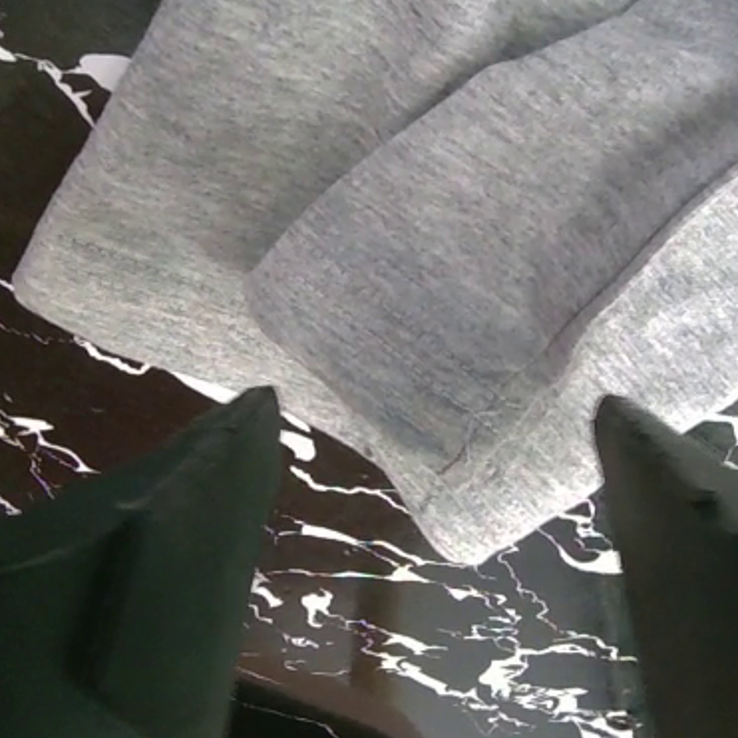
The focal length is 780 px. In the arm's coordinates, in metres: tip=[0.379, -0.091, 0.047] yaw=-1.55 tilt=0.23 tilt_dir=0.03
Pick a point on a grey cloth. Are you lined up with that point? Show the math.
Grey cloth: pixel (496, 128)
Where the gripper would land: (438, 389)
Gap right in the picture: about 0.009 m
Gap up in the picture: about 0.051 m
Picture right, in the arm's axes = (cos(yaw), sin(yaw)) = (cos(-1.55), sin(-1.55)) = (0.021, -1.000)
Picture up, in the arm's axes = (-sin(yaw), cos(yaw)) = (1.000, 0.021)
Move = gap right * picture right + gap up * picture up = 0.009 * (0.021, -1.000) + 0.051 * (1.000, 0.021) = (0.051, -0.008) m
Goal = tip + move = (0.379, -0.091) + (0.051, -0.008) = (0.430, -0.099) m
Distance to move = sqrt(0.051^2 + (-0.008)^2) = 0.052 m
Lined up (within 0.02 m)? 0.052 >= 0.02, so no
